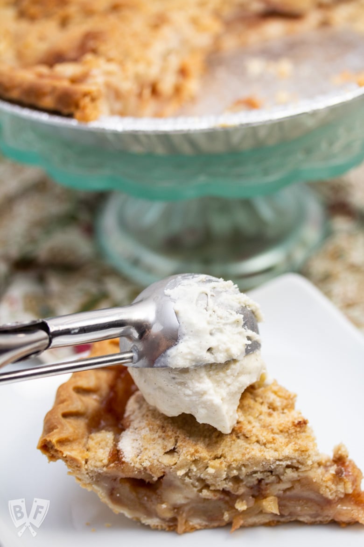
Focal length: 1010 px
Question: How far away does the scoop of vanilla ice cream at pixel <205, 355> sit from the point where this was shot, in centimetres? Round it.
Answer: About 39 cm.

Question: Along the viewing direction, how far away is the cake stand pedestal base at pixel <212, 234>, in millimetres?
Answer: I'd estimate 640 mm.

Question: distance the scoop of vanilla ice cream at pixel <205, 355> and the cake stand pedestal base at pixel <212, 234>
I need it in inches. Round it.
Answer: Around 10 in, point to point.

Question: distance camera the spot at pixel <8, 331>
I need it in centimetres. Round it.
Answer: Roughly 37 cm.

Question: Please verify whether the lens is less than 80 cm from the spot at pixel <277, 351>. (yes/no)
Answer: yes

